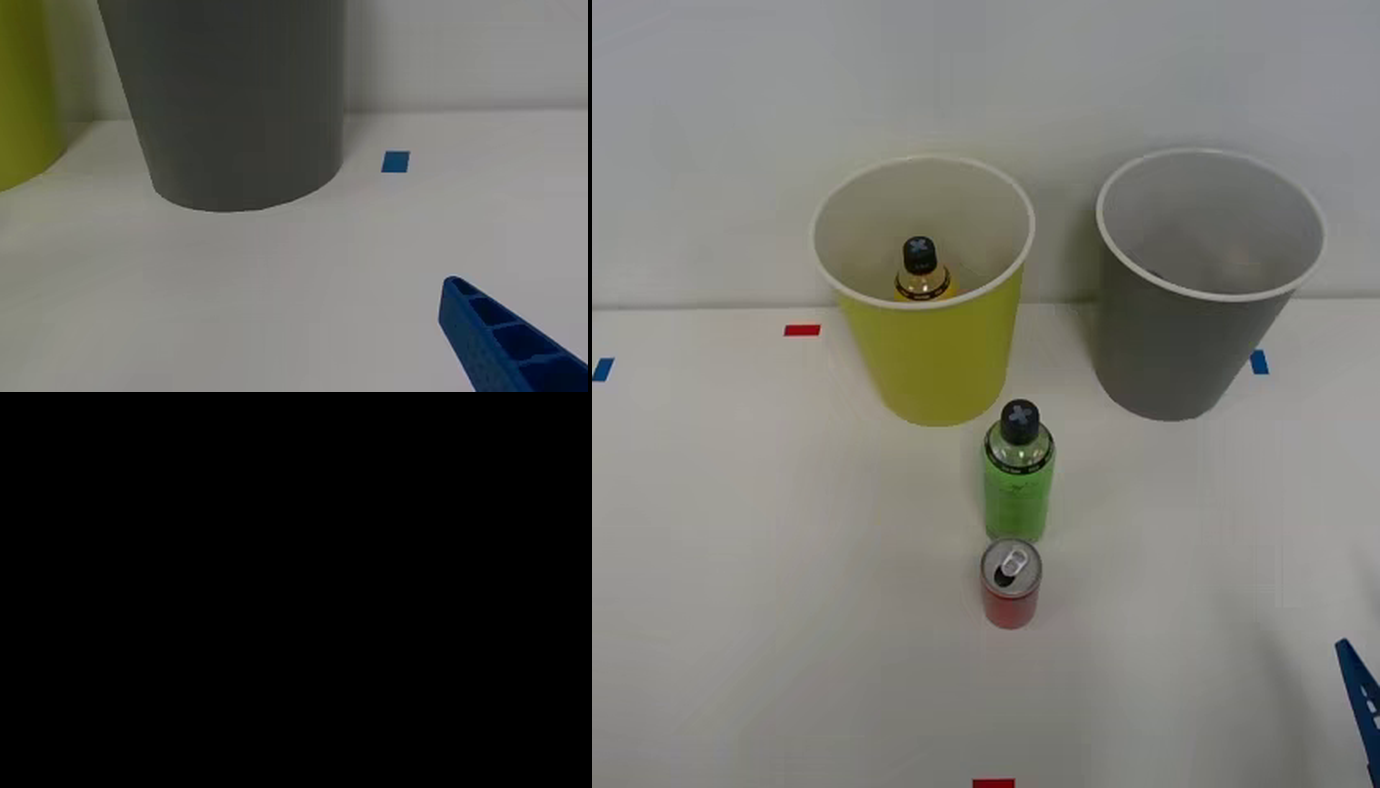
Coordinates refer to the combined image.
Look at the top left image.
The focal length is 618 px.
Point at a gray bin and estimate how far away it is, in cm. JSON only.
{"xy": [236, 43], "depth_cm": 38.8}
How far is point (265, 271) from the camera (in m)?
0.370
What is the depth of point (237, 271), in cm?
37.4
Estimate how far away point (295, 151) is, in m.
0.431
